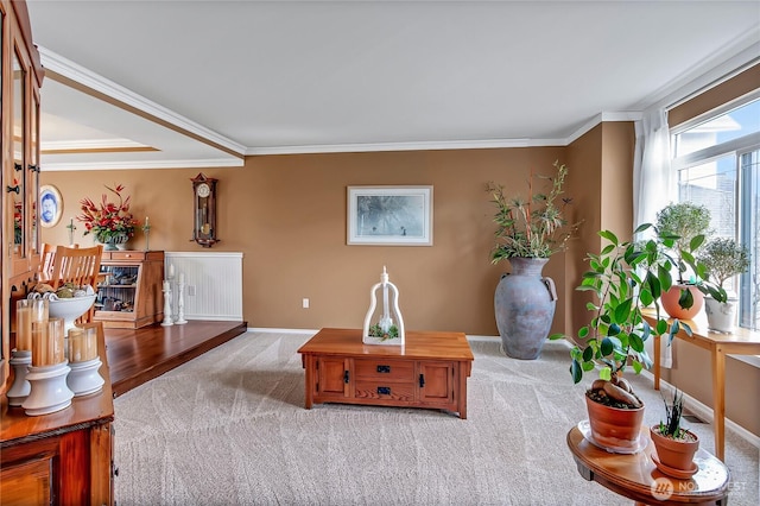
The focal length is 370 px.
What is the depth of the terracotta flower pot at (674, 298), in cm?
245.7
